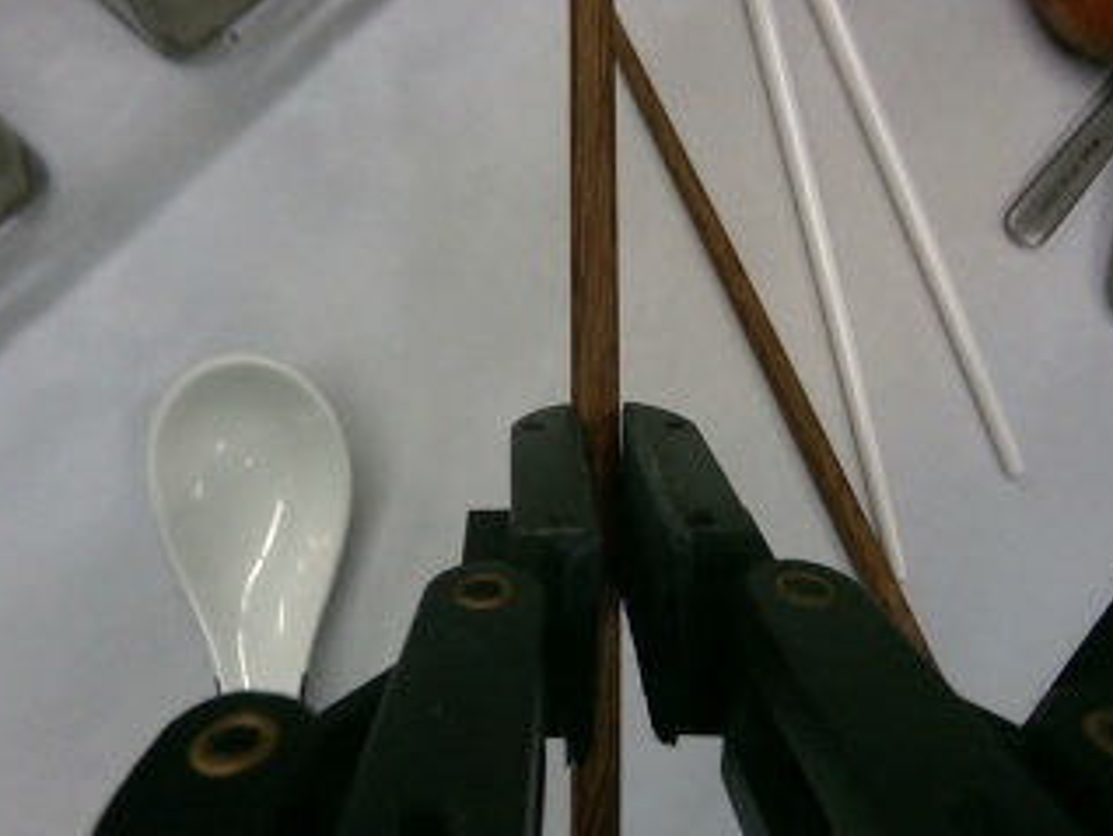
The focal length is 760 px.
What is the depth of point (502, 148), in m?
0.20
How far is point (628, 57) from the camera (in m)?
0.20
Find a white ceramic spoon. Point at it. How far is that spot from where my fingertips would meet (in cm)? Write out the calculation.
Where the fingertips would meet: pixel (604, 460), depth ~ 11.2 cm
White ceramic spoon: pixel (250, 505), depth ~ 17.4 cm
Ahead = object depth - fingertip depth = 17.4 - 11.2 = 6.2 cm
Right of the fingertips ~ -7.6 cm
Down from the fingertips ~ 1.4 cm
Total distance = sqrt(ahead**2 + right**2 + down**2) = sqrt(6.2**2 + (-7.6)**2 + 1.4**2) = 9.9 cm
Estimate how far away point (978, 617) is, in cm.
18.4
